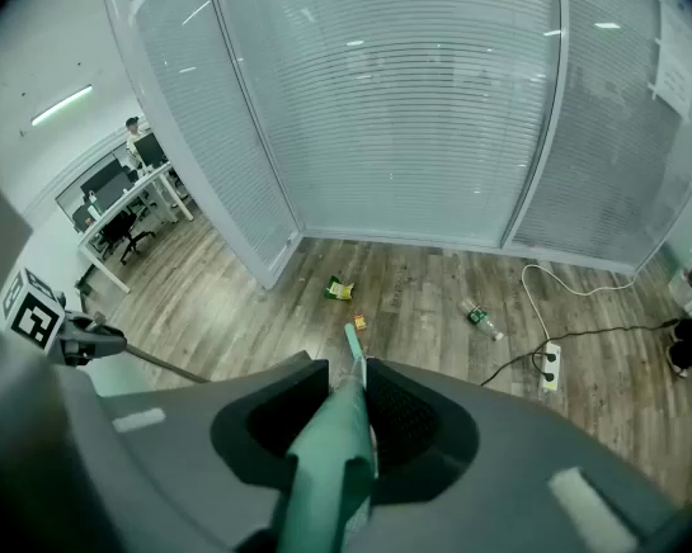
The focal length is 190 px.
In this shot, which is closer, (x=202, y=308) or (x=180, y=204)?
(x=202, y=308)

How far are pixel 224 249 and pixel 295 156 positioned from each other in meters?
0.993

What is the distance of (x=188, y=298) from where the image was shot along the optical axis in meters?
1.142

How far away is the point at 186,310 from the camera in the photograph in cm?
107.9

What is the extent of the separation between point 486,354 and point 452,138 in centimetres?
87.3

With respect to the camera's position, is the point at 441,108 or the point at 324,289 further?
the point at 324,289

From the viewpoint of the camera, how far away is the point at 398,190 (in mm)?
867

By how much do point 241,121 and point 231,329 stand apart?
1033 mm

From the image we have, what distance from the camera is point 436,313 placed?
799mm

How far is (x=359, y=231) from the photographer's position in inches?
45.14

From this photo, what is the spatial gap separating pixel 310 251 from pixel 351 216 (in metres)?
0.337

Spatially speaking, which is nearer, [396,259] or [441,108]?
[441,108]

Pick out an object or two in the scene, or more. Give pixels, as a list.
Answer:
- green broom handle (321,491)

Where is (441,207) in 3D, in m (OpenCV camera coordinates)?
(0.472, -0.341, 0.862)

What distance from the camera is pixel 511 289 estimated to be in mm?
780

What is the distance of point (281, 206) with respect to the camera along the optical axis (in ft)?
3.548

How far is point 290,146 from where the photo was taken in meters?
0.820

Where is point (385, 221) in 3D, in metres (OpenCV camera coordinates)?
(0.221, -0.310, 1.043)
